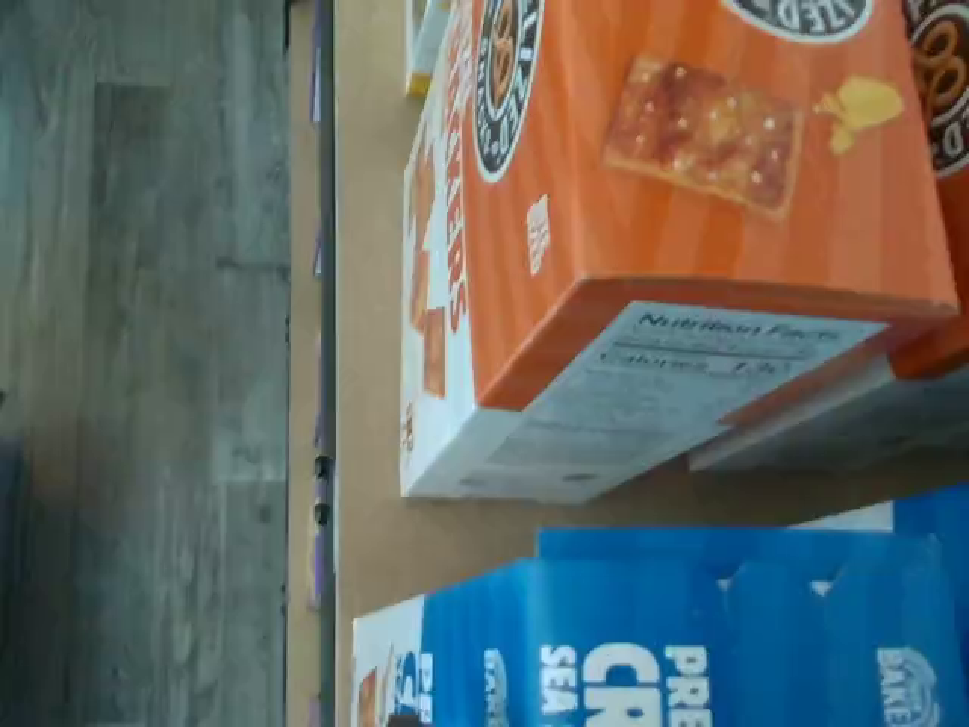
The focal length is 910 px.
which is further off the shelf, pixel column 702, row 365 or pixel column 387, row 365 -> pixel column 702, row 365
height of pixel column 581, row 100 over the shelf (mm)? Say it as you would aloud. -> two hundred six millimetres
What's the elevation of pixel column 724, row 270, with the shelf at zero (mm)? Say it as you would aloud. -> two hundred nine millimetres
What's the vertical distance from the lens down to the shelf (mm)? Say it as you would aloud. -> three hundred thirty-five millimetres
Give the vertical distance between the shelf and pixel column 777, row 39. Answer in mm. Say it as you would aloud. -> two hundred seven millimetres
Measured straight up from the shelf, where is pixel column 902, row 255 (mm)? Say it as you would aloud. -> two hundred five millimetres
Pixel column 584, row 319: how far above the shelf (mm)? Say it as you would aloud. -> one hundred ninety millimetres
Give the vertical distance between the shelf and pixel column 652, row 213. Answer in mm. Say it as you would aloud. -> two hundred eight millimetres
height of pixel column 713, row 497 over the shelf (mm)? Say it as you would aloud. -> zero millimetres
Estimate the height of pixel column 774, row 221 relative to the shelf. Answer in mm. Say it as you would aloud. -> two hundred eight millimetres
